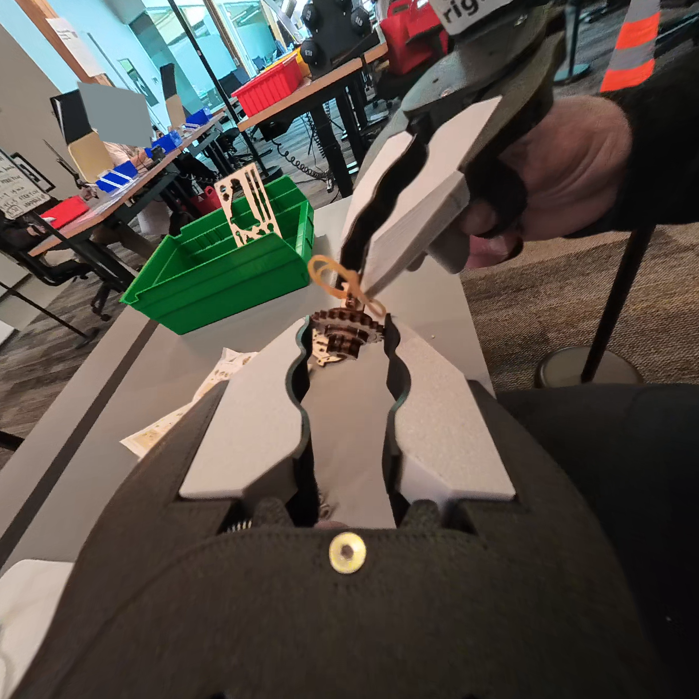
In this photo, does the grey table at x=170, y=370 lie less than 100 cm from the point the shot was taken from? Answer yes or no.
yes
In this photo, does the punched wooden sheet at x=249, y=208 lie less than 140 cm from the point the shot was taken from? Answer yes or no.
yes
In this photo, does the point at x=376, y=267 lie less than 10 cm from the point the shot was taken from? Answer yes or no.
no
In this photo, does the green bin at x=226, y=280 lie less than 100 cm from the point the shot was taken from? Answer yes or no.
yes
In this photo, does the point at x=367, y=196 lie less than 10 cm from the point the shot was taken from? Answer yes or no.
no
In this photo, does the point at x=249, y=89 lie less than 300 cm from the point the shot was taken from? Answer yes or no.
yes
